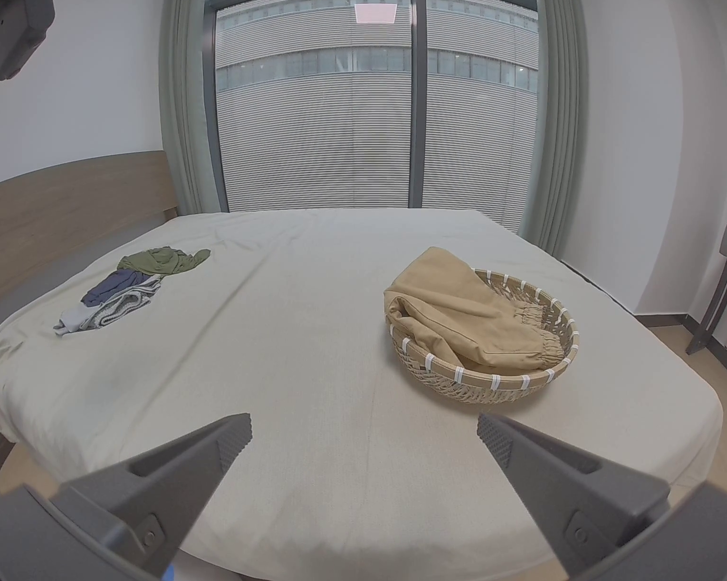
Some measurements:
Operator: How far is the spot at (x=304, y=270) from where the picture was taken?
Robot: approx. 61.8 centimeters
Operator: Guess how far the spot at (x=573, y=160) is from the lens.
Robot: approx. 121.4 centimeters
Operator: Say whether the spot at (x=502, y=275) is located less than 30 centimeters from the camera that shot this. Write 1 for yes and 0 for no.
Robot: 0
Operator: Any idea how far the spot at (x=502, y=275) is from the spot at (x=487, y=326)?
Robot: approx. 17.5 centimeters
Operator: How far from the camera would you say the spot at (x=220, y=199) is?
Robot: approx. 153.7 centimeters
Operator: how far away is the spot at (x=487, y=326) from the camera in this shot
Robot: approx. 27.8 centimeters
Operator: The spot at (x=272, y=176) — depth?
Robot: approx. 161.4 centimeters
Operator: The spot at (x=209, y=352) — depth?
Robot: approx. 35.4 centimeters
